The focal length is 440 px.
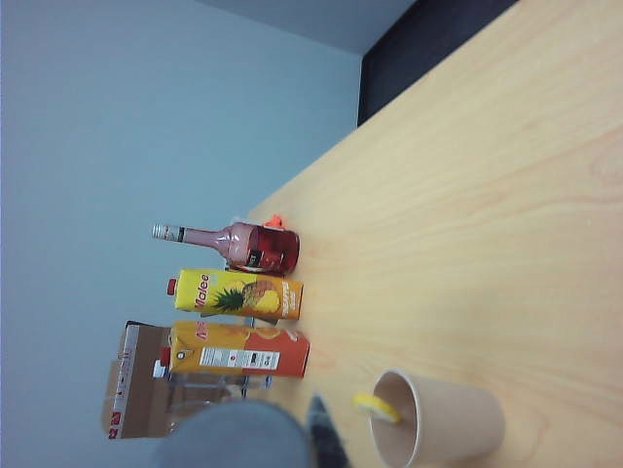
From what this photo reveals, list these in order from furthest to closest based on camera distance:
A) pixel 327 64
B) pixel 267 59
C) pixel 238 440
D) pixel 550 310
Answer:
pixel 327 64
pixel 267 59
pixel 550 310
pixel 238 440

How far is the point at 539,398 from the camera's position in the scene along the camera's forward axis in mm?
343

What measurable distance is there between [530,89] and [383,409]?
1.017ft

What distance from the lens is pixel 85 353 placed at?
1.455 m

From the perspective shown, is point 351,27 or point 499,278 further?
point 351,27

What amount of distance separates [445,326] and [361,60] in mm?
2089

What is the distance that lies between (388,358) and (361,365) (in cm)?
7.0

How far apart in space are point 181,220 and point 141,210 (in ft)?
0.474

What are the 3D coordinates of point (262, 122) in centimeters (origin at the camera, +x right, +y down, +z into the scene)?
(-23.7, -47.7, 191.6)

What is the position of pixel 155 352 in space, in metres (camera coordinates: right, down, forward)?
(-0.386, 0.285, 1.059)

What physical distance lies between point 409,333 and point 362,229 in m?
0.198

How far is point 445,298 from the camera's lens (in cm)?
46.4

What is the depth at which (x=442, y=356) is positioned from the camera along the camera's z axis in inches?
17.90

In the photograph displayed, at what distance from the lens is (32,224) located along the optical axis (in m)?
1.441

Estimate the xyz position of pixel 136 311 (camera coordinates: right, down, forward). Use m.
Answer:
(-0.629, 0.275, 1.550)

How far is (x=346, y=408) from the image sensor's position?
0.625 m

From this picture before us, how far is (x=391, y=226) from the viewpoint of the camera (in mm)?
587

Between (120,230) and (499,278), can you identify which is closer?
(499,278)

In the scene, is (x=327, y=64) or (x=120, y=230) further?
(x=327, y=64)

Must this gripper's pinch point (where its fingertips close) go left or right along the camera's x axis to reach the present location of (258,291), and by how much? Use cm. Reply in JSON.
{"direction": "left", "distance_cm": 10.0}

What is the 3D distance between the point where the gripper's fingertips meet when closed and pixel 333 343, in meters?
0.616

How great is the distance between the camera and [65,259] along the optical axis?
1.471 meters

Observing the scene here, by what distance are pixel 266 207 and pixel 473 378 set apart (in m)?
0.897

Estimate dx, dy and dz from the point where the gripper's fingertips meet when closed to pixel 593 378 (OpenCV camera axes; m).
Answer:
(0.199, 0.063, 0.210)

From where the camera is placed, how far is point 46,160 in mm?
1490

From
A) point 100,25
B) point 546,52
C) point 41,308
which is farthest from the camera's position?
point 100,25

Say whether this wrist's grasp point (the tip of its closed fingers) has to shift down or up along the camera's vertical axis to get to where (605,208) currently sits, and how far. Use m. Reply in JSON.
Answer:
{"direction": "up", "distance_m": 0.055}
